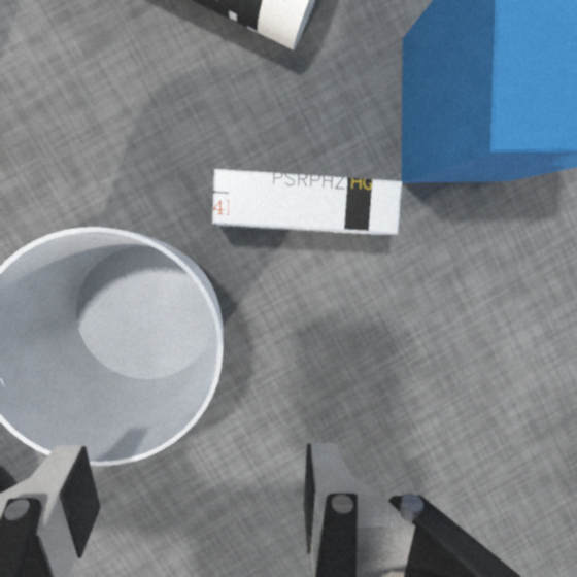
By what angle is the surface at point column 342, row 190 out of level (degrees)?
0 degrees
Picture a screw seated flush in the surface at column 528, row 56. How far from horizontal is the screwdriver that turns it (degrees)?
90 degrees
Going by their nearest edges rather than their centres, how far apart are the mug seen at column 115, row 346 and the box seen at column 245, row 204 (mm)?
15 mm
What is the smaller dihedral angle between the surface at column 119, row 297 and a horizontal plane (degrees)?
0 degrees
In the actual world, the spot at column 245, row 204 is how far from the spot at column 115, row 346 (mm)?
91 mm
